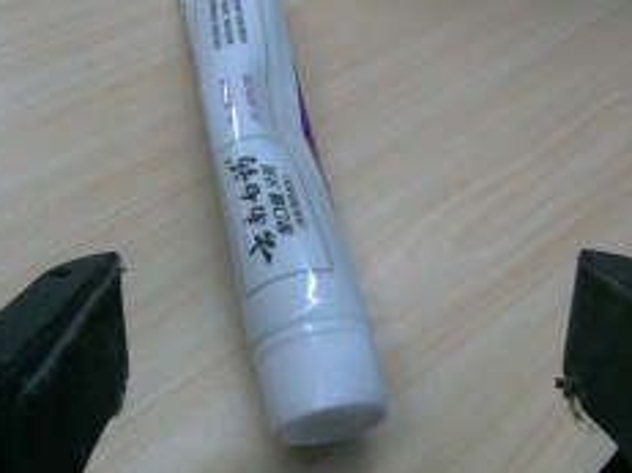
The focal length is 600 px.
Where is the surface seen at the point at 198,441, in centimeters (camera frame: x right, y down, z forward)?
(-2.8, 4.9, 13.9)

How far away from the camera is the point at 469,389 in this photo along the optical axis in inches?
6.13

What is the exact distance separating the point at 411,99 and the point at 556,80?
64mm

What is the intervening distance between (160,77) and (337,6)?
8.6cm

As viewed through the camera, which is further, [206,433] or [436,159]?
[436,159]

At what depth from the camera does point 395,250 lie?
18.0cm

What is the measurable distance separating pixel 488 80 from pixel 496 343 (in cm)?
11.5

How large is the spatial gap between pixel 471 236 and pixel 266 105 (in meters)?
0.075

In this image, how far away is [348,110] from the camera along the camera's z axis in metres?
0.214

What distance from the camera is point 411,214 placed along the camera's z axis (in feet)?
0.619

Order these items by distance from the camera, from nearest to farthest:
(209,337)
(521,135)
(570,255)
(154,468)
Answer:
(154,468) < (209,337) < (570,255) < (521,135)

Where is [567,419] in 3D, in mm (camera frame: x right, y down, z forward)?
(65, 47, 154)

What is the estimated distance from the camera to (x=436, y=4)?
10.32 inches

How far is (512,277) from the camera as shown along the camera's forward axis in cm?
17.9

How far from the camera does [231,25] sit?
0.194 meters

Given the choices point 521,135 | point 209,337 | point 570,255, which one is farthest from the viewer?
point 521,135

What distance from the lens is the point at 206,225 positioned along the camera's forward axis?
6.97 inches

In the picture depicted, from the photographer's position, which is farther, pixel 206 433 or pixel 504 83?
pixel 504 83

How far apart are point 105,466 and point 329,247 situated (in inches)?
2.84

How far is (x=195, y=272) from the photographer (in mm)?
167

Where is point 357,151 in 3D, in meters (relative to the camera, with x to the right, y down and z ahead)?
(0.014, -0.029, 0.202)

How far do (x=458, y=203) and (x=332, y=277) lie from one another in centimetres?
7.3

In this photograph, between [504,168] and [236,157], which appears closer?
[236,157]
